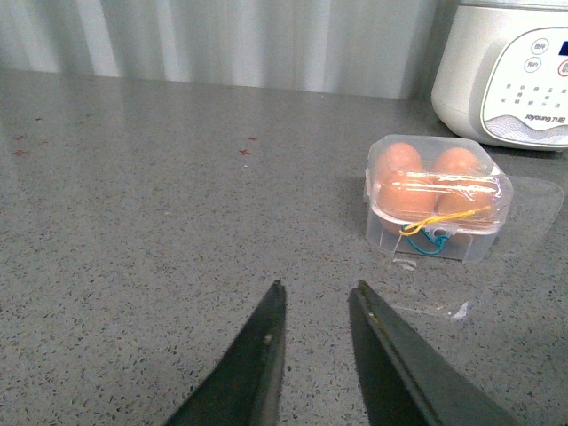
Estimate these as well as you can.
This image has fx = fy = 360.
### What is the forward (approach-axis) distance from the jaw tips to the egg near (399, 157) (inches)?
7.8 inches

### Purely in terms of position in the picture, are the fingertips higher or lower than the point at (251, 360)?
higher

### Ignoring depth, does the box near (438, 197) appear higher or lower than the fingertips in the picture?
higher

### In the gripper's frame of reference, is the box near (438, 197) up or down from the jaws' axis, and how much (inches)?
down 1.8 inches

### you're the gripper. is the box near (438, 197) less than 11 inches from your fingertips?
yep

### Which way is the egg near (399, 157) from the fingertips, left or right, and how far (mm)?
right 87 millimetres

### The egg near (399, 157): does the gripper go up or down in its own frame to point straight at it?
down

